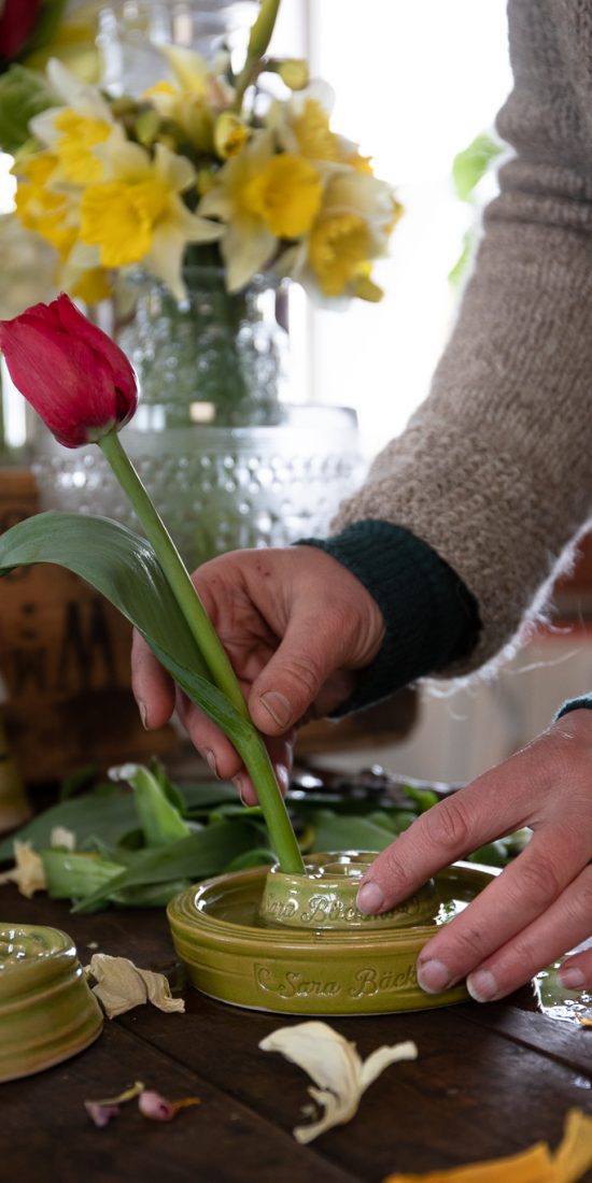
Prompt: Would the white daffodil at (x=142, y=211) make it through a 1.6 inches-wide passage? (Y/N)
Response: N

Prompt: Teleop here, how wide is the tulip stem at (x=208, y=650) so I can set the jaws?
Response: 0.3 inches

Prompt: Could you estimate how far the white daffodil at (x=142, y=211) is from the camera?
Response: 49.7 inches

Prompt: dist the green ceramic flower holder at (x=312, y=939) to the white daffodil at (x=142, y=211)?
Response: 21.8 inches

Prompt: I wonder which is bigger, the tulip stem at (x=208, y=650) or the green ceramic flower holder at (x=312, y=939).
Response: the tulip stem

